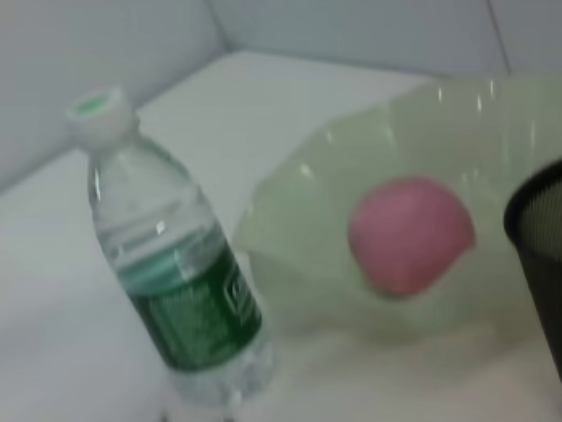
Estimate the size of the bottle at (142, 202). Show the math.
Real span: about 18.1 cm
Endpoints: (89, 95), (241, 399)
Span in pixels = sqrt((241 - 89)^2 + (399 - 95)^2) = 340 px
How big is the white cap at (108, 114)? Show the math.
Real span: about 3.0 cm
Endpoints: (73, 132), (130, 104)
Span in pixels = sqrt((130 - 73)^2 + (132 - 104)^2) = 64 px
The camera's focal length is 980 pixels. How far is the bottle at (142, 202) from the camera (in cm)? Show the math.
Distance = focal length * real span / span in pixels = 980 * 18.1 / 340 = 52.2 cm
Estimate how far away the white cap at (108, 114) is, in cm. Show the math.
Distance = focal length * real span / span in pixels = 980 * 3.0 / 64 = 45.9 cm
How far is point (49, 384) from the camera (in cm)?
60.8
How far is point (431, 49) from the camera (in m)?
0.747
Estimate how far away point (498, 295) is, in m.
0.468
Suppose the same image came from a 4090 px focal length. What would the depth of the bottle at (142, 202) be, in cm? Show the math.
Distance = focal length * real span / span in pixels = 4090 * 18.1 / 340 = 217.7 cm
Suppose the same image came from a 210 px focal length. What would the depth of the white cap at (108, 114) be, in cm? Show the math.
Distance = focal length * real span / span in pixels = 210 * 3.0 / 64 = 9.8 cm
